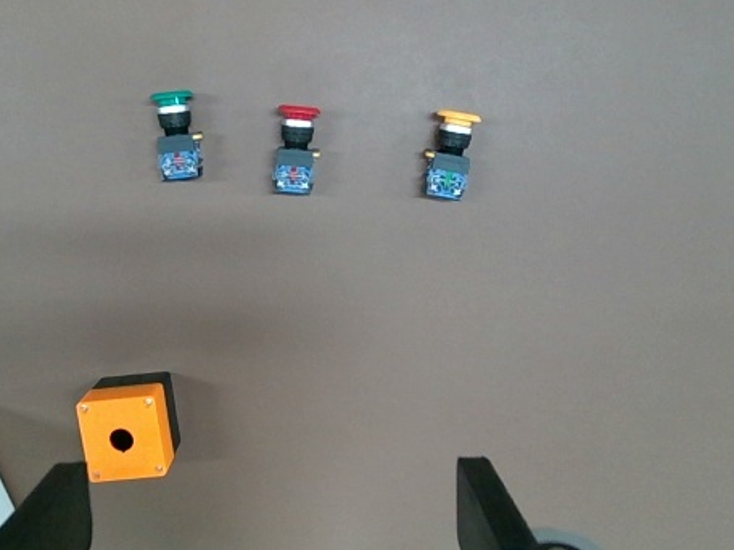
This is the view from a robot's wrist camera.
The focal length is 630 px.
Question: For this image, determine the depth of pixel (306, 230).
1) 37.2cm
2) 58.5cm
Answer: 2

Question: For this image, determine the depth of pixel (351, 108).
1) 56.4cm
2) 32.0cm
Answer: 1

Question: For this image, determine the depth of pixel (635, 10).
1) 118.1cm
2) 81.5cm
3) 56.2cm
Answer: 3

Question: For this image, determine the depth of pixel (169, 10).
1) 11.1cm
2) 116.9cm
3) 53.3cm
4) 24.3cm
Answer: 3

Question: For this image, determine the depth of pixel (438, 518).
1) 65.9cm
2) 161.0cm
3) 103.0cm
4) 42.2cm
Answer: 1

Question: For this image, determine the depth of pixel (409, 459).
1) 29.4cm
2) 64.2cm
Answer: 2

